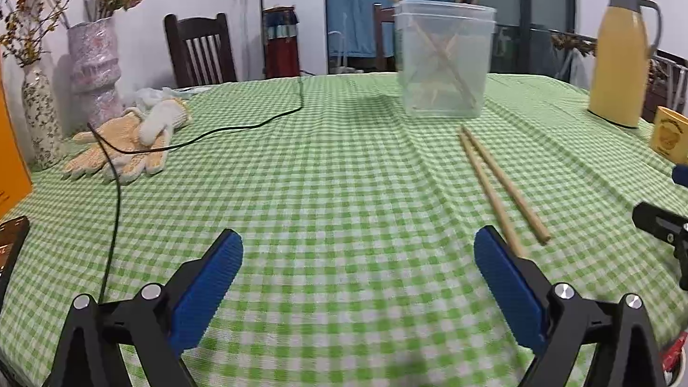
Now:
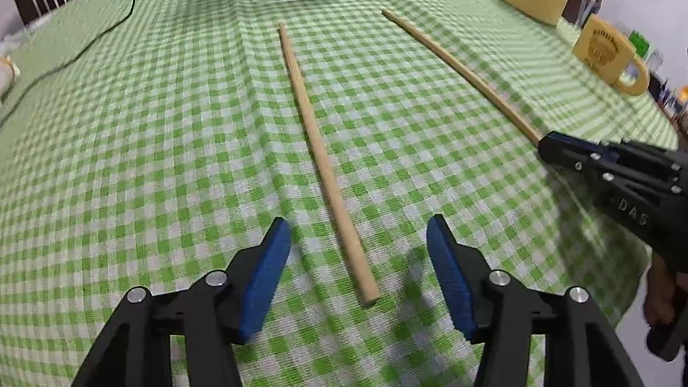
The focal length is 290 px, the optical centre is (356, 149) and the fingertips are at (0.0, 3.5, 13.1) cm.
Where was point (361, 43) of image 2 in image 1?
[491, 149]
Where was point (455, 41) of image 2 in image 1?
[556, 147]
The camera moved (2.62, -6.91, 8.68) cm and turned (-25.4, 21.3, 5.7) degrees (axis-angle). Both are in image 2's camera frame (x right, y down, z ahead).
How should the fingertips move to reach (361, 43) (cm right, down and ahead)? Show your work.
In image 1: (491, 149)
Lens distortion: too large to triangulate
Depth by eye ~ 23.9 cm
Right of the camera ~ 0.4 cm
Down from the camera ~ -9.2 cm
Offset = (right, down, depth) - fingertips = (0.4, -9.2, 23.9) - (0.0, 3.5, 13.1) = (0.4, -12.7, 10.8) cm
Between the fingers? no
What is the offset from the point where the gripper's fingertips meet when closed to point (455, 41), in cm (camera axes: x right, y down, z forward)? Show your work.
In image 1: (556, 147)
Lens distortion: too large to triangulate
Depth by eye ~ 25.7 cm
Right of the camera ~ 9.6 cm
Down from the camera ~ -10.6 cm
Offset = (right, down, depth) - fingertips = (9.6, -10.6, 25.7) - (0.0, 3.5, 13.1) = (9.6, -14.1, 12.6) cm
Between the fingers? no
